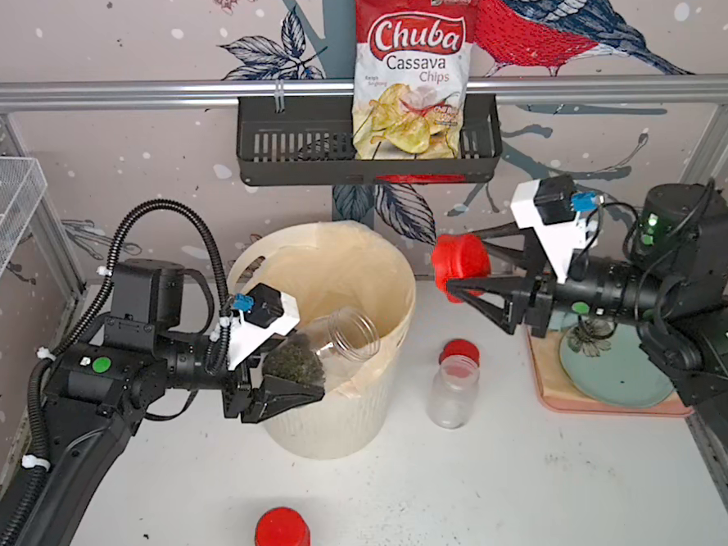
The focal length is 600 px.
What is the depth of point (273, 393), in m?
0.593
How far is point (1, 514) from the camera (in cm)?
43.6
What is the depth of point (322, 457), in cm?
97.3
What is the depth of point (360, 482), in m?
0.955
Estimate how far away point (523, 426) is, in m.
1.017
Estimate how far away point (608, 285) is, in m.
0.532
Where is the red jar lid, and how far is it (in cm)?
(458, 346), 112.5 cm
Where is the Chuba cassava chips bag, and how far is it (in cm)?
(411, 43), 85.8 cm
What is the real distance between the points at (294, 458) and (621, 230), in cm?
81.0
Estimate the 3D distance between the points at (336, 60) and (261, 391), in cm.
62.2
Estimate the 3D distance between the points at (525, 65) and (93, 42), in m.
0.681
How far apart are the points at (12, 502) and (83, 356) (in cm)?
13.1
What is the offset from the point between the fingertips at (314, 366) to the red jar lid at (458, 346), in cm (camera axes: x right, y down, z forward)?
26.1, -1.1, 46.0
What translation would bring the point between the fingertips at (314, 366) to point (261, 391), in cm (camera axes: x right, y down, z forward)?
-5.0, 2.0, -7.4
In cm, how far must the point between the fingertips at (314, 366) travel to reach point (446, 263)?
18.6
